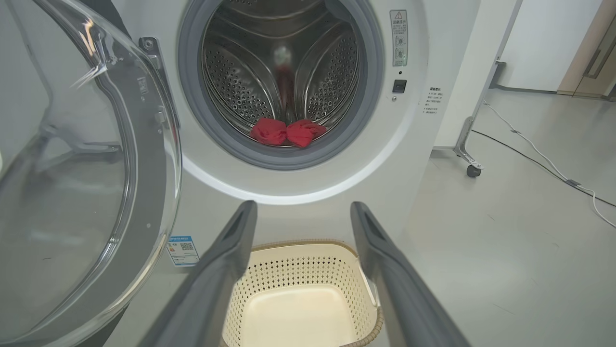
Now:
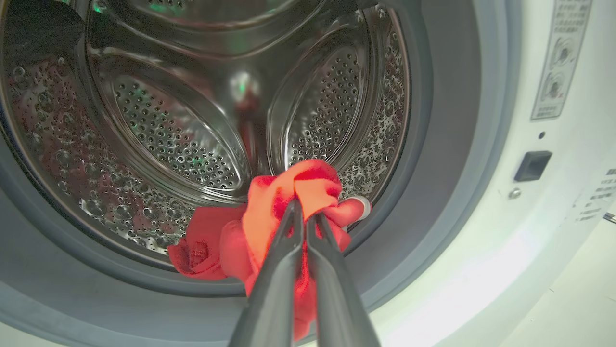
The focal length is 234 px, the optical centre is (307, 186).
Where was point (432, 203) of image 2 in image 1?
[358, 98]
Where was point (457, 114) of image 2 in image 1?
[362, 62]
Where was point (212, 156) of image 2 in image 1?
[258, 101]
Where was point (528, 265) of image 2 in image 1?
[406, 134]
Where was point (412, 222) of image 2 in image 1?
[352, 108]
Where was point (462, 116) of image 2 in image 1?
[363, 63]
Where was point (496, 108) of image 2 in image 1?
[376, 61]
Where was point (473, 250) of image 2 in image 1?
[381, 126]
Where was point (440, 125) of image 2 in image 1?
[358, 67]
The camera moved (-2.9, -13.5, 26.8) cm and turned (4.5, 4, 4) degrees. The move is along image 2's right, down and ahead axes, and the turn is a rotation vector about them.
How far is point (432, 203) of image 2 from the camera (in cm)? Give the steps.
In image 1: (358, 98)
Lens distortion: small
Corrected for the turn = (358, 98) rotated by (-4.5, -4, -4) degrees = (335, 117)
Parallax in x = 335 − 432 = -97 px
Pixels from centre = 335 − 307 = 28 px
Depth = (focal length × move right − pixels from centre × move ahead) ÷ parallax = (234 × (-2.9) − 28 × 26.8) ÷ (-97) = (-678.6 − 750.4) ÷ (-97) = -1429 ÷ (-97) = 14.7 cm
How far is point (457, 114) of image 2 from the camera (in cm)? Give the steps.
In image 1: (362, 62)
Lens distortion: small
Corrected for the turn = (362, 62) rotated by (-4.5, -4, -4) degrees = (336, 83)
Parallax in x = 336 − 457 = -121 px
Pixels from centre = 336 − 307 = 29 px
Depth = (focal length × move right − pixels from centre × move ahead) ÷ parallax = (234 × (-2.9) − 29 × 26.8) ÷ (-121) = (-678.6 − 777.2) ÷ (-121) = -1455.8 ÷ (-121) = 12.0 cm
